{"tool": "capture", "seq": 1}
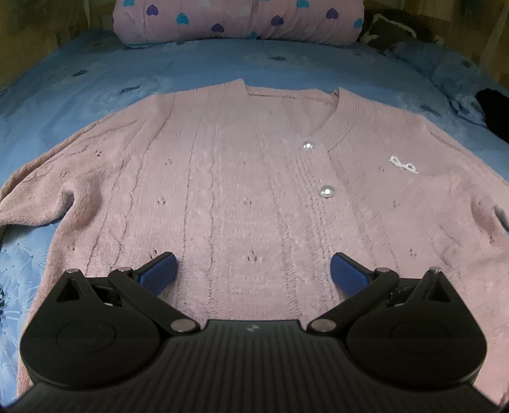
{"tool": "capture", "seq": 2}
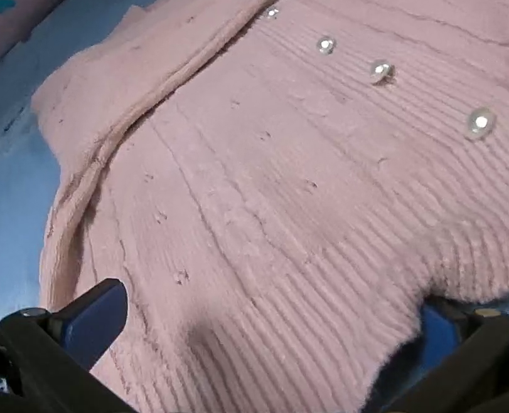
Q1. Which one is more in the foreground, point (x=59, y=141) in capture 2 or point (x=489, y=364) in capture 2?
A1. point (x=489, y=364) in capture 2

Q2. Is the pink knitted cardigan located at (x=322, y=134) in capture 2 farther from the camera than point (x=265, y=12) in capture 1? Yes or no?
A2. no

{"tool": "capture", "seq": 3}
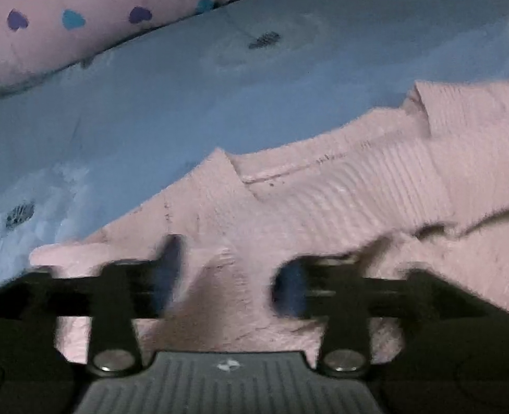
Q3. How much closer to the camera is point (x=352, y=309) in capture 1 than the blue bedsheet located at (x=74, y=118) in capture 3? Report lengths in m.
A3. 0.402 metres

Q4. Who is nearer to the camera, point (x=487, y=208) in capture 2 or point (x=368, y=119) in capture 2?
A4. point (x=487, y=208) in capture 2

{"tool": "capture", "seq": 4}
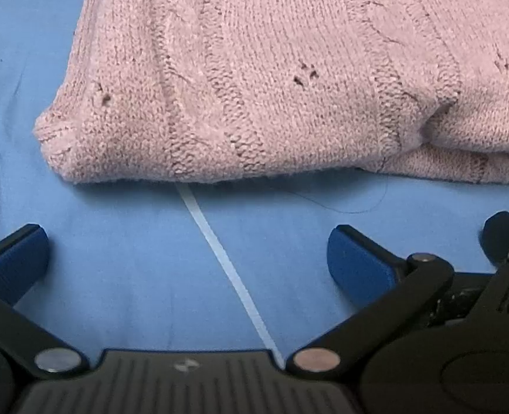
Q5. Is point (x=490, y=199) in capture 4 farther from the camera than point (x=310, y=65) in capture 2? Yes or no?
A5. no

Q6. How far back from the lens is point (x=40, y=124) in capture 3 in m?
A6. 0.495 metres

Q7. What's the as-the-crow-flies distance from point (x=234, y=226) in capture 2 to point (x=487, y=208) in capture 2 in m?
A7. 0.108 metres

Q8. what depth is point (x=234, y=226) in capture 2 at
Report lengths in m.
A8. 0.208 metres

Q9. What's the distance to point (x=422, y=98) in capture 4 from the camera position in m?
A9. 0.141 metres

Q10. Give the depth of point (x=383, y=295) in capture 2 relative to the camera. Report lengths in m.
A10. 0.143 metres

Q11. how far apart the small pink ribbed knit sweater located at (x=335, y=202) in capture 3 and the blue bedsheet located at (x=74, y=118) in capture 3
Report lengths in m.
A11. 0.418 metres

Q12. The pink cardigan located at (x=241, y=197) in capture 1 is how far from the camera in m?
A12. 0.190 metres

